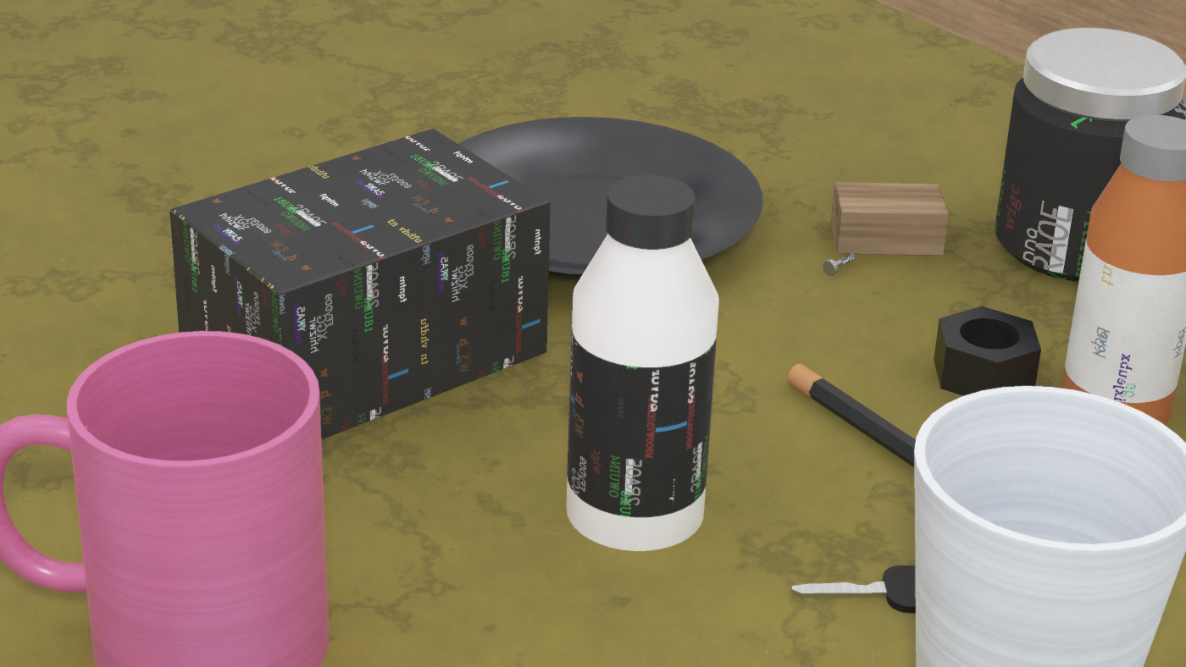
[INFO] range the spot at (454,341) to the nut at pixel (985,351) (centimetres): 21.3
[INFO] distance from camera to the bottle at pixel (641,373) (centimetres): 76.2
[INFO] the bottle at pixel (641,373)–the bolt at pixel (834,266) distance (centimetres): 23.5
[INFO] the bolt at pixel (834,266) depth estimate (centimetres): 97.5
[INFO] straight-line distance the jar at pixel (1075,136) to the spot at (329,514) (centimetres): 36.1
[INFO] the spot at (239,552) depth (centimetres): 68.7
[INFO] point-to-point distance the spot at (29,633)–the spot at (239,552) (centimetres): 11.0
